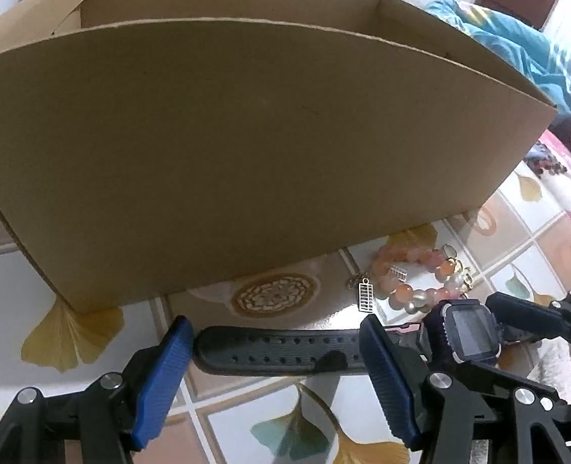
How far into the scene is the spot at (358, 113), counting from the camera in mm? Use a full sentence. The estimated depth of the spot at (358, 113) from the camera is 81mm.
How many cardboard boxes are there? There is one cardboard box.
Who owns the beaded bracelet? I can't tell who owns the bracelet from the photo.
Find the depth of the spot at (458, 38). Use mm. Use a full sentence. The range from the camera to the spot at (458, 38) is 200mm.
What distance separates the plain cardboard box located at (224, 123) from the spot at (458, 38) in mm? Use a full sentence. A string stretched from the plain cardboard box located at (224, 123) to the spot at (458, 38) would measure 257mm.
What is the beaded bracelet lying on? The tile-patterned surface
